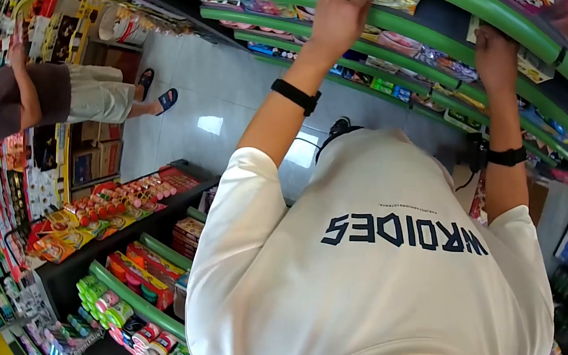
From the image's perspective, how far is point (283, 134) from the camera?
395mm

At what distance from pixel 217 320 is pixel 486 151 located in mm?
451

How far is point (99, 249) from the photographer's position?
2.373 feet

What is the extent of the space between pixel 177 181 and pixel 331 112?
0.930 m

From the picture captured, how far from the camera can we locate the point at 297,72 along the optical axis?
0.381 m

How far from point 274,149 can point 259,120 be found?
5.1 centimetres

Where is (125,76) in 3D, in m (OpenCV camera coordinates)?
(-1.137, -0.687, 1.464)

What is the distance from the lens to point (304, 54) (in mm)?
377

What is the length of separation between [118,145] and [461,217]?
2.157 metres

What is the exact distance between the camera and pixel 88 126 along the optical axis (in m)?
1.404

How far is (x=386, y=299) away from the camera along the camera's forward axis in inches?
7.75

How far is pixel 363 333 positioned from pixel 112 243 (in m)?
0.934

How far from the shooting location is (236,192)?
335mm

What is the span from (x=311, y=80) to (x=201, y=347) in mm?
386

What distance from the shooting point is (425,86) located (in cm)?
85.7

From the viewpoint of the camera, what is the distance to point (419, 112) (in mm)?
1155

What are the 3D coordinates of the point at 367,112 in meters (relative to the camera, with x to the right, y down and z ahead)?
(0.476, -0.365, 1.363)

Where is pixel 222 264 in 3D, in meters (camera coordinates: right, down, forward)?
(-0.065, 0.093, 0.257)
